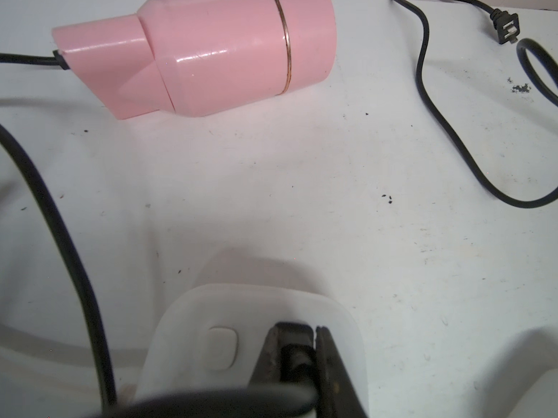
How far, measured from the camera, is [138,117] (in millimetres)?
185

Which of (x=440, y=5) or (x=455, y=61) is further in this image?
(x=440, y=5)

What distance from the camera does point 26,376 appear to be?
12.7 cm

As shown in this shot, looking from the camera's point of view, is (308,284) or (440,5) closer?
(308,284)

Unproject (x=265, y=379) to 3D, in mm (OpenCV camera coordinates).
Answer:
(-4, 45, 71)

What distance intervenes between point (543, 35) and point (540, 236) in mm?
288

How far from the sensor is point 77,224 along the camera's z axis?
0.154 metres

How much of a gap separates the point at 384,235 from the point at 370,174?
1.83 inches

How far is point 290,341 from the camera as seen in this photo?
85 mm

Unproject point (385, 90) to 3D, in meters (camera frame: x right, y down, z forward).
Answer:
(0.101, -0.105, 0.219)

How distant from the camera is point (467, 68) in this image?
0.796ft

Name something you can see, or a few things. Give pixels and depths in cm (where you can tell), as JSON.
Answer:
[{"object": "pink blow dryer", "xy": [215, 55], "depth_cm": 14.6}, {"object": "black plug", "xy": [295, 359], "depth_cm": 8.0}, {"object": "loose cord", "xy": [419, 69]}]

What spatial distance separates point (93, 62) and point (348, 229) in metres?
0.171

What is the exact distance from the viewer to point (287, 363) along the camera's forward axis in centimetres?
7.9

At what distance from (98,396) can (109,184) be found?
0.109 metres

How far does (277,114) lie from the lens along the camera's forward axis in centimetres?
19.6

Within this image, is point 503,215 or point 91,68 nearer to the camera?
point 91,68

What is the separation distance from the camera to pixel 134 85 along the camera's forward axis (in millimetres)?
149
